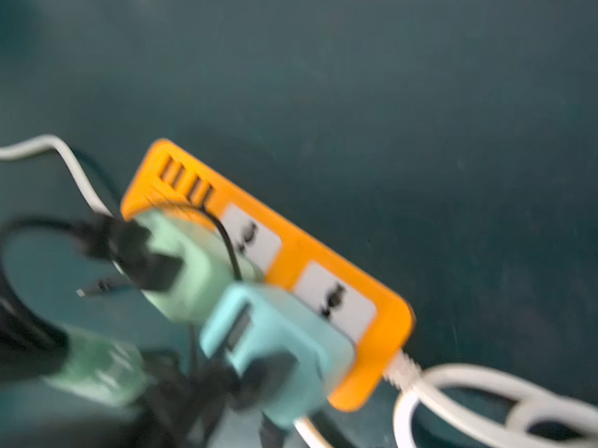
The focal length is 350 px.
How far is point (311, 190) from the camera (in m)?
0.193
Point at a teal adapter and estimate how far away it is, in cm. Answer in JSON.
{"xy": [180, 238], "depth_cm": 12.6}
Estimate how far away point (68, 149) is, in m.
0.260
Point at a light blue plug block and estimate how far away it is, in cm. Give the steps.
Pixel: (286, 326)
Edges: (216, 307), (329, 393)
Size in the image = √((329 − 216)² + (393 − 307)²) = 142 px
True size ≈ 4.4 cm
Depth = focal length × true size / size in the image = 350 × 4.4 / 142 = 10.8 cm
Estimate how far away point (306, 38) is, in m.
0.206
